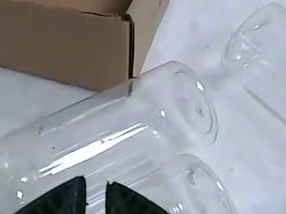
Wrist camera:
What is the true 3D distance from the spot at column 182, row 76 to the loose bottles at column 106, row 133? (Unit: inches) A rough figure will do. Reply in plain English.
Close to 2 inches.
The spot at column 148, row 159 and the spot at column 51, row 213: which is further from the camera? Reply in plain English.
The spot at column 148, row 159 is farther.
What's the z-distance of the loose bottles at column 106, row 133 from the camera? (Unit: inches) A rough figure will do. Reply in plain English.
It's roughly 9 inches from the lens.
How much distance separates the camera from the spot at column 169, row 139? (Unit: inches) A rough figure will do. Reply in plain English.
About 9 inches from the camera.
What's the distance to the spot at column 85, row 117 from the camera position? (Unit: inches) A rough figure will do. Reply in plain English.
The spot at column 85, row 117 sits about 9 inches away.
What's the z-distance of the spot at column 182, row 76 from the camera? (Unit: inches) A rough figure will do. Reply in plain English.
Looks like 10 inches.
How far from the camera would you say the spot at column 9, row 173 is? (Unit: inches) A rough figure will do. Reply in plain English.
Roughly 8 inches from the viewpoint.
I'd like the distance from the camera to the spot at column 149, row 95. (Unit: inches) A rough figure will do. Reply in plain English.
Looks like 9 inches.
